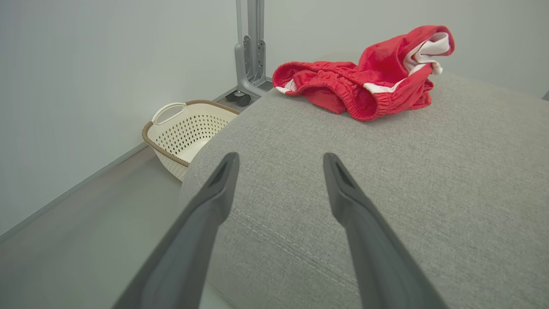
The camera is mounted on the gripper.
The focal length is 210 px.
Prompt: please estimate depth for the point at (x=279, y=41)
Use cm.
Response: Around 87.1 centimetres.

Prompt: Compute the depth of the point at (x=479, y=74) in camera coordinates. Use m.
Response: That's 0.609 metres.

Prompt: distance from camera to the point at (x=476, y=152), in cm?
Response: It's 22.4 centimetres away.

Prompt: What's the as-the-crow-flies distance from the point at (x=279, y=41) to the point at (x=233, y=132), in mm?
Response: They're about 753 millimetres apart.

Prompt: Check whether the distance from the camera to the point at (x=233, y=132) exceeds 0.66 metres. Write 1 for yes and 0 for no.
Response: 0

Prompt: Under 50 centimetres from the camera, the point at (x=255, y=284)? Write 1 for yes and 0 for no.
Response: 1

